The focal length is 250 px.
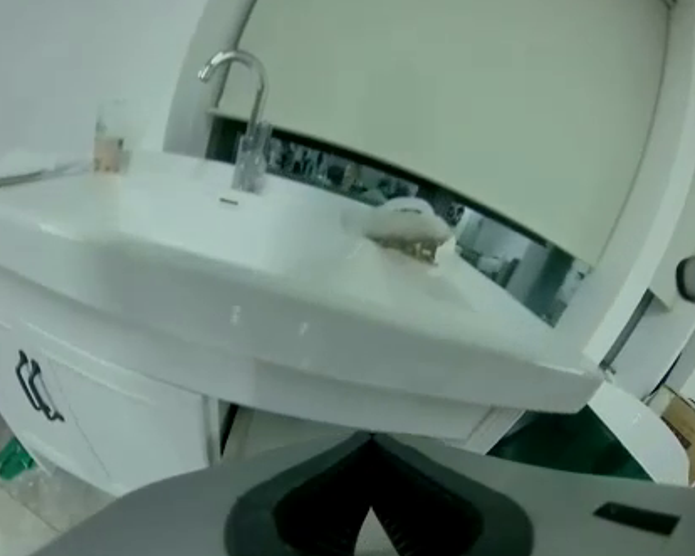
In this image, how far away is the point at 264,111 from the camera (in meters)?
0.632

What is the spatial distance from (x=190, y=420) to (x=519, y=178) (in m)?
0.978

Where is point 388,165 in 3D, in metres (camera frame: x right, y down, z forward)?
(0.113, -0.322, 0.695)

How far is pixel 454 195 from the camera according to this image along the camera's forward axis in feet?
2.399

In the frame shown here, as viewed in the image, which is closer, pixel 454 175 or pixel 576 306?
pixel 454 175

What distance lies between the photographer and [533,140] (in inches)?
25.40

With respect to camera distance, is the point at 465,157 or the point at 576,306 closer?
the point at 465,157

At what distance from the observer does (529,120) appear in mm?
623

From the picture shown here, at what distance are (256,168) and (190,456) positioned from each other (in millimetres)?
478

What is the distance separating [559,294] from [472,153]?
881mm

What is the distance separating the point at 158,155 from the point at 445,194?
2.534ft

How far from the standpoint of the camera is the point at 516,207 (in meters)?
0.727

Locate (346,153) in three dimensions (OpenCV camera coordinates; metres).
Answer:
(-0.005, -0.351, 0.692)

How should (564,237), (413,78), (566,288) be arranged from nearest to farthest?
(413,78) < (564,237) < (566,288)

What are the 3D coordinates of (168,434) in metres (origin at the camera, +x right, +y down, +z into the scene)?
(-0.220, 0.180, 0.238)

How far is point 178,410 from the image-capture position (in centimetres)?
22.5

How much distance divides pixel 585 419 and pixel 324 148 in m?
0.931

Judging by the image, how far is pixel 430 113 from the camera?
0.633 metres

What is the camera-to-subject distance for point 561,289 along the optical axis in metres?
1.020

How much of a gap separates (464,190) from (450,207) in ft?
0.275

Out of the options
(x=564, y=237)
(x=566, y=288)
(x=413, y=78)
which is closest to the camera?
(x=413, y=78)

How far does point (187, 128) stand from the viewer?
0.580 m
